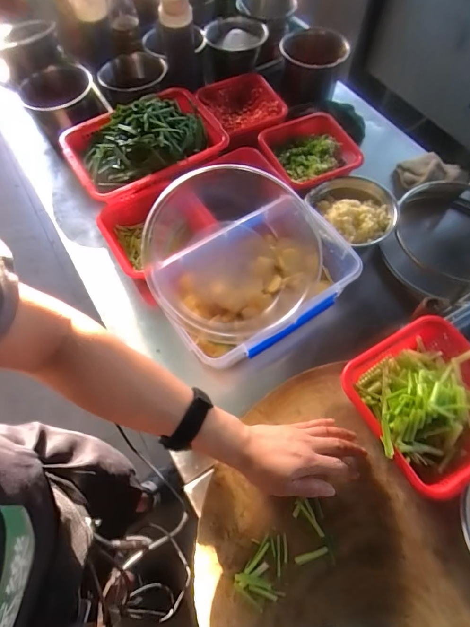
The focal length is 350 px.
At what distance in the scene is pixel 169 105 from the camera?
74.4 centimetres

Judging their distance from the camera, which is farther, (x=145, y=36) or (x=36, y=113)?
(x=145, y=36)

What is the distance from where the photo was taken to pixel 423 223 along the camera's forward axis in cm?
80.5

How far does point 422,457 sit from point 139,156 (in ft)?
2.29

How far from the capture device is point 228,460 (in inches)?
15.22

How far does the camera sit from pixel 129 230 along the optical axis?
0.70 metres

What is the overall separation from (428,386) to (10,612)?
471mm

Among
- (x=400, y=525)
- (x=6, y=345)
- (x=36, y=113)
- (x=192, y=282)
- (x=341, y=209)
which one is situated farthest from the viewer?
(x=36, y=113)

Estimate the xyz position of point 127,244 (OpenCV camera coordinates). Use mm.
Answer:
(-204, -132, 666)

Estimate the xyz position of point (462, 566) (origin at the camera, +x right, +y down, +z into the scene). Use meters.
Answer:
(0.266, 0.296, 0.410)

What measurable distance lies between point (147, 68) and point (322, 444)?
0.96 meters

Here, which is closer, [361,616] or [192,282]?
[361,616]

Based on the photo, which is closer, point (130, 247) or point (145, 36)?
point (130, 247)

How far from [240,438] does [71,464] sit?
30.0 cm

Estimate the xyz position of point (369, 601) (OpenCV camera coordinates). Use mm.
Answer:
(153, 328, 399)

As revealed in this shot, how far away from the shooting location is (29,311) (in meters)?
0.29

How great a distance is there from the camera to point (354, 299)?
0.73 m

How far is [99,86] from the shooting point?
842 millimetres

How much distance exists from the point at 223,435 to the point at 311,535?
0.18m

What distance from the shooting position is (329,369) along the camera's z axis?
499 millimetres

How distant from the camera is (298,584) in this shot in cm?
40.6

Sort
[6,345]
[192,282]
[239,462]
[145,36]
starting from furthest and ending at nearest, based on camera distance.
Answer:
[145,36], [192,282], [239,462], [6,345]

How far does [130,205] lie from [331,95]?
64.2 centimetres
